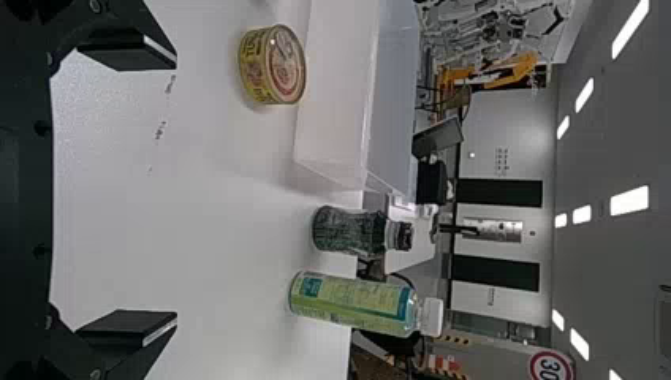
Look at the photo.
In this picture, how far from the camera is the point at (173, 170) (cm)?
26.0 cm

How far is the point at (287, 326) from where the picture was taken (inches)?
16.7 in

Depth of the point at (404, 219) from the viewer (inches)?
56.6 in

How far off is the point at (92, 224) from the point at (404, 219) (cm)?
130.5 cm

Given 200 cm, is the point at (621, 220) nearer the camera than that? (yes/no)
no

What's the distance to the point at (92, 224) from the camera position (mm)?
206 mm

